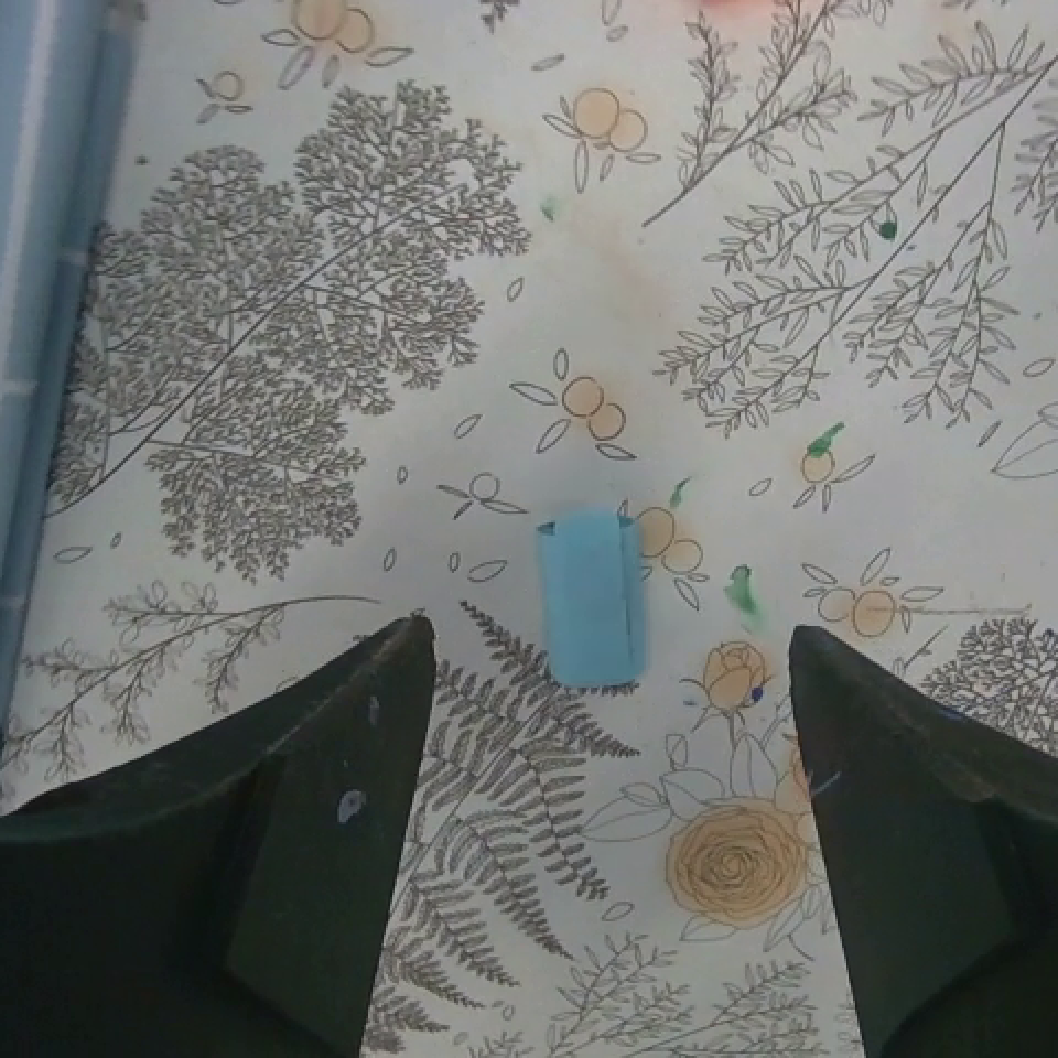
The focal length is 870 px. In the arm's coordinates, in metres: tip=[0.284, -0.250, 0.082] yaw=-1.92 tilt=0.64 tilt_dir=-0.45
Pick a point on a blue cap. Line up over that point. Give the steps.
Blue cap: at (587, 549)
Spot straight below the gripper: (597, 562)
Gap right in the image ≈ -0.003 m
Gap up in the image ≈ 0.003 m
Image right, in the arm's axes = (cos(yaw), sin(yaw)) = (cos(-1.92), sin(-1.92)) = (-0.342, -0.940)
Image up, in the arm's axes = (-sin(yaw), cos(yaw)) = (0.940, -0.342)
Move = gap right × image right + gap up × image up = -0.003 × (-0.342, -0.940) + 0.003 × (0.940, -0.342) = (0.004, 0.002) m
New position = tip + move = (0.284, -0.250) + (0.004, 0.002) = (0.288, -0.248) m
Distance to move = √(0.004² + 0.002²) = 0.004 m
Lined up to begin with (within 0.02 m)? 0.004 < 0.02, so yes
